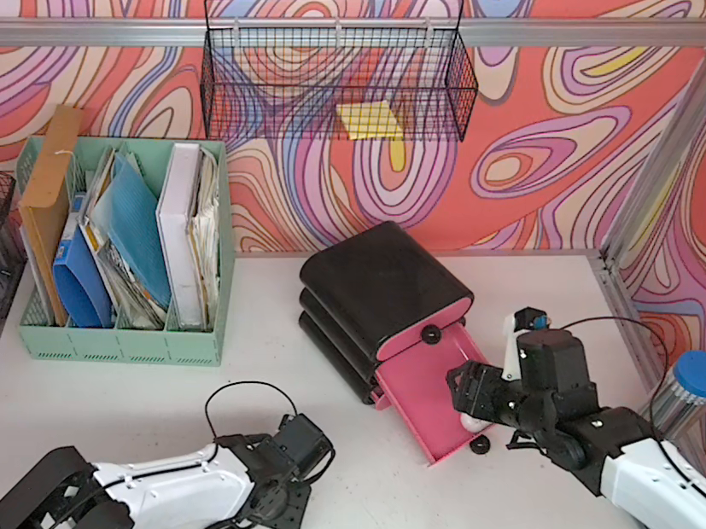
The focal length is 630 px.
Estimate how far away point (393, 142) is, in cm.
109.6
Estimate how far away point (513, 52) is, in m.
0.96
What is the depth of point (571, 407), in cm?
64.2
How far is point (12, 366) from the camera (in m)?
1.07
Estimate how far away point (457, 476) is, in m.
0.93
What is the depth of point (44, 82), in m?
0.98
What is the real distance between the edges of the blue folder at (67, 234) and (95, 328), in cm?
16.0
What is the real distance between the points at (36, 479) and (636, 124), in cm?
106.7
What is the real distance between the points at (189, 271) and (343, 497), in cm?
41.5
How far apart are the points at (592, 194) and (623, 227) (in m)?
0.10
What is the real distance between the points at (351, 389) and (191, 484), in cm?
48.8
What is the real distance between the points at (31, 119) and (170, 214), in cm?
33.1
